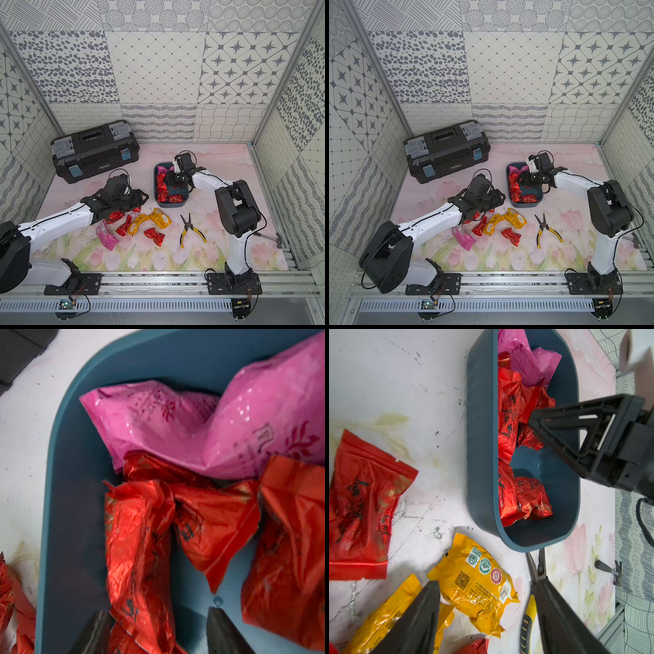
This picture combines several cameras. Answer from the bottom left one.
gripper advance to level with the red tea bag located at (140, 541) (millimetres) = 30
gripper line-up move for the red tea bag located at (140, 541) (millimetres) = left by 9, up by 17
